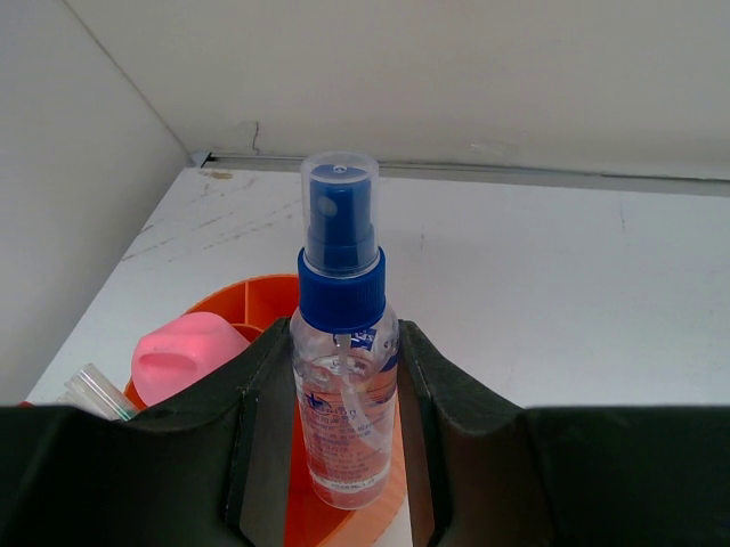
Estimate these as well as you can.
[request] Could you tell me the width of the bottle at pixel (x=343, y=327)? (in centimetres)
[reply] Roughly 3.0 cm.
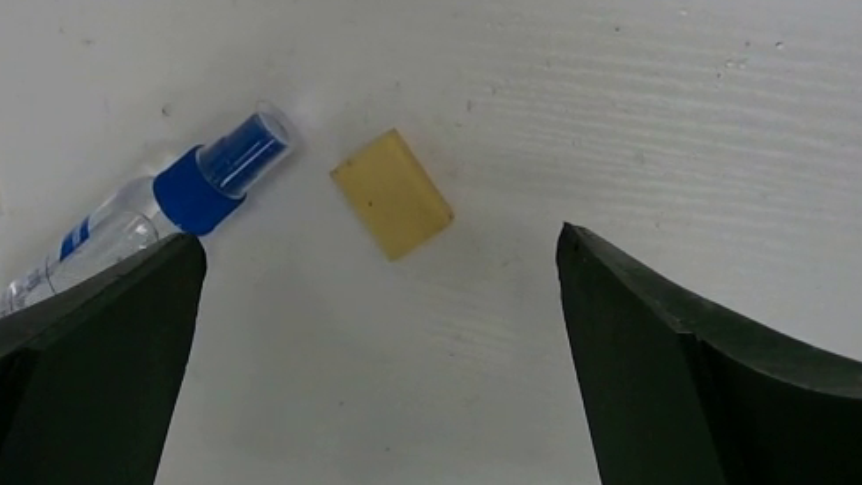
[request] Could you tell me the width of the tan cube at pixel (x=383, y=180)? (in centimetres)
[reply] Roughly 2.3 cm.
